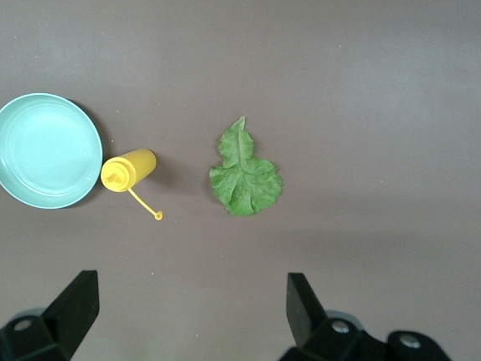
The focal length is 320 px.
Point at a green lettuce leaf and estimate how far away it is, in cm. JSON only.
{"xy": [246, 184], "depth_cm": 56.1}
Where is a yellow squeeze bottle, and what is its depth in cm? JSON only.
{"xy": [125, 170], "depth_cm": 41.9}
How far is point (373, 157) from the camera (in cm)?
55.7
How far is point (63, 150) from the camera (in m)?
0.563
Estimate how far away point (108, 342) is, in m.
0.627
